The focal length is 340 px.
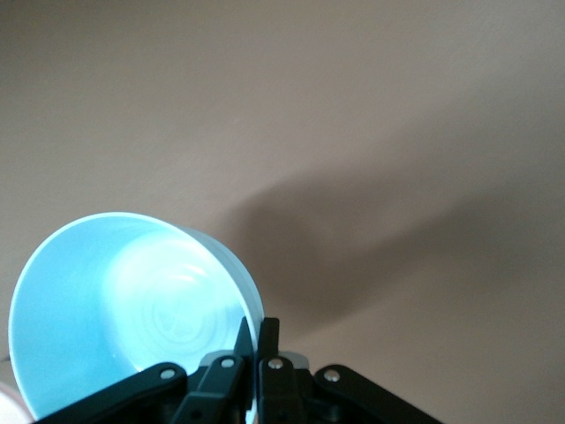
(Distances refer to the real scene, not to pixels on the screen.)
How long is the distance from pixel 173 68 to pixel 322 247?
18.8cm

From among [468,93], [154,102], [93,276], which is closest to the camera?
[93,276]

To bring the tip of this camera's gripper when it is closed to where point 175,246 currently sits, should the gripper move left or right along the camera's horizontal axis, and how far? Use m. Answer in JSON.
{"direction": "left", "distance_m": 0.046}

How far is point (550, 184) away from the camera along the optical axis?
0.837 feet

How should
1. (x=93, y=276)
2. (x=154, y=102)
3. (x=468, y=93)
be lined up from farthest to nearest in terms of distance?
(x=154, y=102) → (x=468, y=93) → (x=93, y=276)

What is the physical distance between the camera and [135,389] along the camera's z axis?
4.04 inches

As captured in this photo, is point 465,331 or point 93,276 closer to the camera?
point 93,276

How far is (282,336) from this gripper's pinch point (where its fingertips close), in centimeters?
13.7

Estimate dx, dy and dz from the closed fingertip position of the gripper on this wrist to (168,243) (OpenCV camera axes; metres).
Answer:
(-0.050, -0.044, 0.013)

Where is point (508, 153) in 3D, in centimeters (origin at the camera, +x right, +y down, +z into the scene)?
(16.9, -4.5, 25.5)

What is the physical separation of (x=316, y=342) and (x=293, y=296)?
0.149 feet

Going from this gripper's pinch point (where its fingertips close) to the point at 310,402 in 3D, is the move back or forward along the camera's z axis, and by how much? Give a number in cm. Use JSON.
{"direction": "back", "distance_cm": 5.8}

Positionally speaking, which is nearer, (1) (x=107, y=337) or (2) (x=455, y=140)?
(1) (x=107, y=337)

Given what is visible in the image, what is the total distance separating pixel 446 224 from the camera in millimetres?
266

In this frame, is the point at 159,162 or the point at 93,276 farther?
the point at 159,162

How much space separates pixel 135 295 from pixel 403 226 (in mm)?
198

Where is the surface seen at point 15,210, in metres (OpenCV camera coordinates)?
(-0.239, -0.002, 0.300)

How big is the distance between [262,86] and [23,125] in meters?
0.209

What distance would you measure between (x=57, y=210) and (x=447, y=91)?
335mm

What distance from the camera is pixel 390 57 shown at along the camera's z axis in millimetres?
255

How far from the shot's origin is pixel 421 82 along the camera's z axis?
255 millimetres

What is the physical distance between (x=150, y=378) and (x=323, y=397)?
0.055 meters

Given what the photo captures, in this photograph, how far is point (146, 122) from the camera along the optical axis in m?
0.279

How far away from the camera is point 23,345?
0.145 meters

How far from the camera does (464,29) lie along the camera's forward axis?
0.247 meters

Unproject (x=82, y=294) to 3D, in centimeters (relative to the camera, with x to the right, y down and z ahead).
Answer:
(-10.1, 4.0, 16.9)

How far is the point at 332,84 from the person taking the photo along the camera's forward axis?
26.2 centimetres
